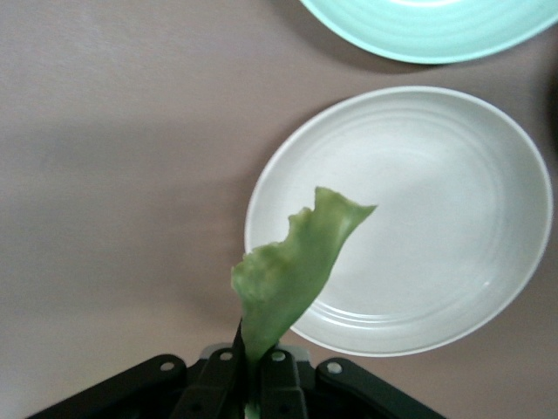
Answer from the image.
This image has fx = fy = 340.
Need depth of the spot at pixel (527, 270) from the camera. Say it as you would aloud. Twenty-two centimetres
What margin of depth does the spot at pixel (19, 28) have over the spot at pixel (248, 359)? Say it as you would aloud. Seven centimetres
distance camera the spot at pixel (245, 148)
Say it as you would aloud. Twenty-three centimetres
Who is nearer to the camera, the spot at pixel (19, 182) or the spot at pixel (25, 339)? The spot at pixel (19, 182)
